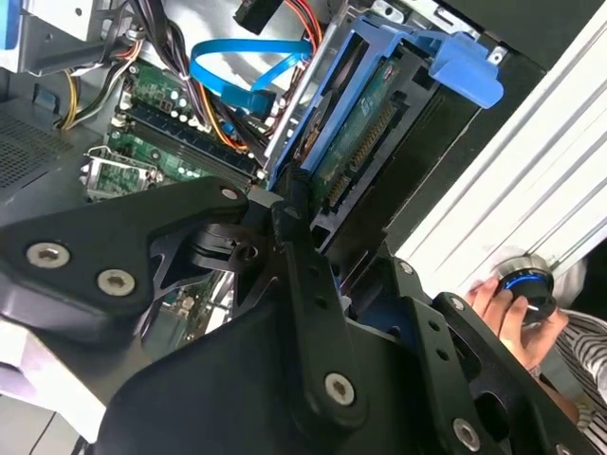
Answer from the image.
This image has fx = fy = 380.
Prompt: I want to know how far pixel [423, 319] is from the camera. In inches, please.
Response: 3.6

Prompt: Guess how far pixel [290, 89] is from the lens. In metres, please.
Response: 0.287

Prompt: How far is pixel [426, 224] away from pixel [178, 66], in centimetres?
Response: 30.4

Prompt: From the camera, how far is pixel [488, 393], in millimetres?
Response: 96

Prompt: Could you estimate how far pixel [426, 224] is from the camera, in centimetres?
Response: 43.4

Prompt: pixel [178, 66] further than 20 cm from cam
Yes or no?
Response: Yes

